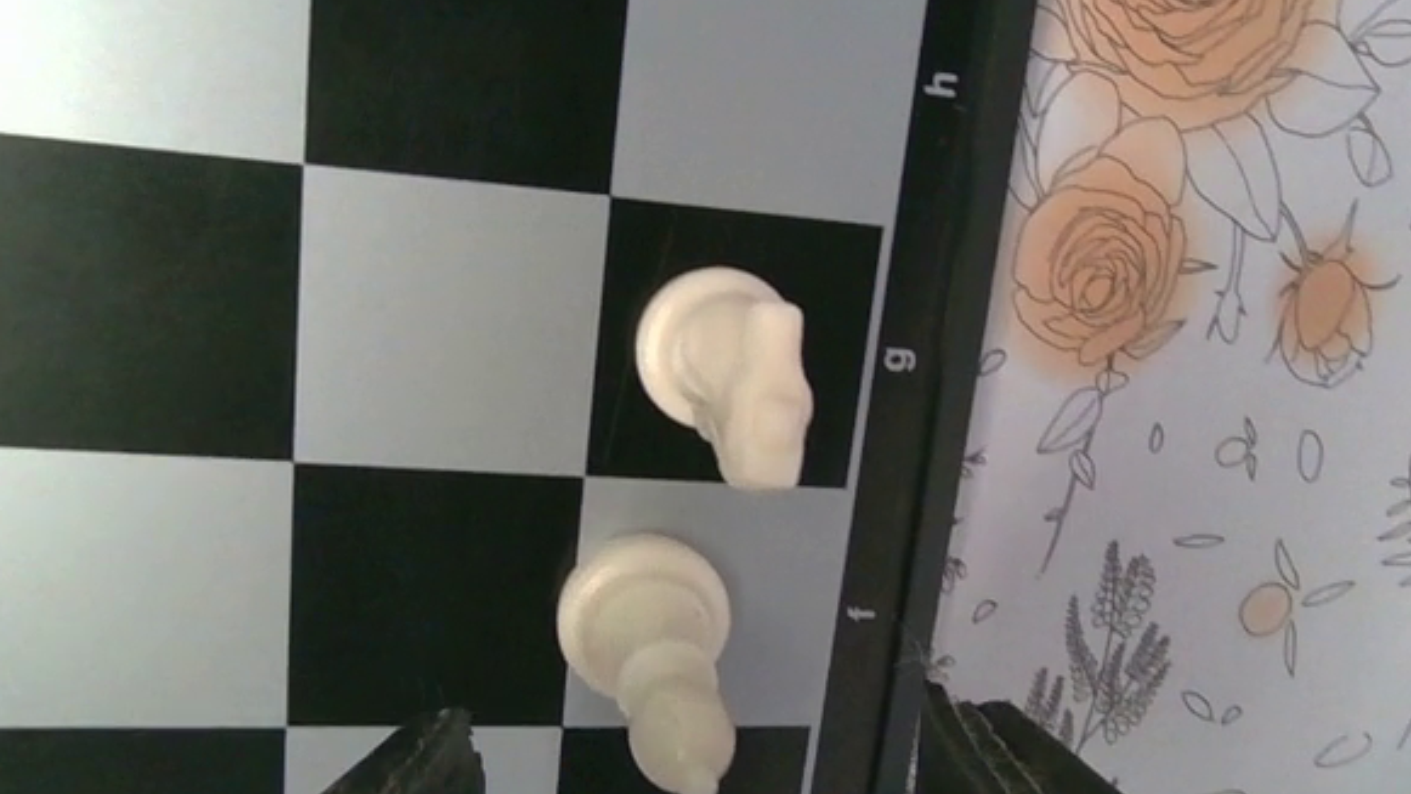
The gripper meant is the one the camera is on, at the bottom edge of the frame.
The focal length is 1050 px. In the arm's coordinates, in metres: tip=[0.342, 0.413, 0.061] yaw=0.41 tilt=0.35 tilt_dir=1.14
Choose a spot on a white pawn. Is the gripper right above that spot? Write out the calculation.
White pawn: at (642, 617)
Going straight down, the gripper lands at: (722, 768)
Error right in the picture ≈ -0.004 m
Error up in the picture ≈ 0.006 m
Picture right, in the arm's axes = (cos(yaw), sin(yaw)) = (cos(0.41), sin(0.41)) = (0.917, 0.399)
Picture up, in the arm's axes = (-sin(yaw), cos(yaw)) = (-0.399, 0.917)
Move = error right × picture right + error up × picture up = -0.004 × (0.917, 0.399) + 0.006 × (-0.399, 0.917) = (-0.006, 0.004) m
New position = tip + move = (0.342, 0.413) + (-0.006, 0.004) = (0.336, 0.417) m
Distance to move = √((-0.006)² + 0.004²) = 0.007 m
Lined up (within 0.02 m)? 0.007 < 0.02, so yes
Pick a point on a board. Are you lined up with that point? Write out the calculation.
Board: at (222, 120)
Going straight down, the gripper lands at: (722, 768)
Error right in the picture ≈ -0.043 m
Error up in the picture ≈ 0.060 m
Picture right, in the arm's axes = (cos(yaw), sin(yaw)) = (cos(0.41), sin(0.41)) = (0.917, 0.399)
Picture up, in the arm's axes = (-sin(yaw), cos(yaw)) = (-0.399, 0.917)
Move = error right × picture right + error up × picture up = -0.043 × (0.917, 0.399) + 0.060 × (-0.399, 0.917) = (-0.063, 0.038) m
New position = tip + move = (0.342, 0.413) + (-0.063, 0.038) = (0.279, 0.451) m
Distance to move = √((-0.063)² + 0.038²) = 0.074 m
Lined up (within 0.02 m)? 0.074 ≥ 0.02, so no
